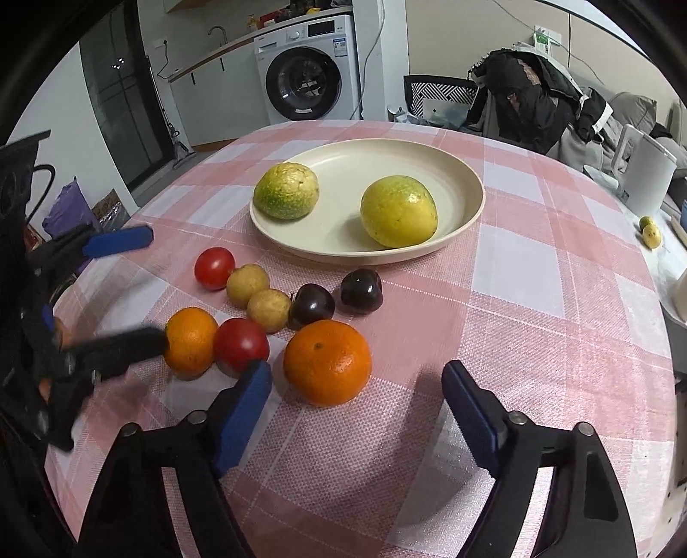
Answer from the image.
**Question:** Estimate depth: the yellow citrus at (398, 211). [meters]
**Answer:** 0.148 m from the camera.

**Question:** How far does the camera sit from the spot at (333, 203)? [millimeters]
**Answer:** 220 mm from the camera.

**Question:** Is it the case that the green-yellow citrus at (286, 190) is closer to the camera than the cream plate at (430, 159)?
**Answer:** yes

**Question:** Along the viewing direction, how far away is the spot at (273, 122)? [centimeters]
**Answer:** The spot at (273, 122) sits about 135.4 cm away.

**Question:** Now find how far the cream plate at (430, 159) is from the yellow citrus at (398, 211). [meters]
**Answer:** approx 0.140 m

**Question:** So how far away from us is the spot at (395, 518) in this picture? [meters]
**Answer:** The spot at (395, 518) sits about 0.084 m away.

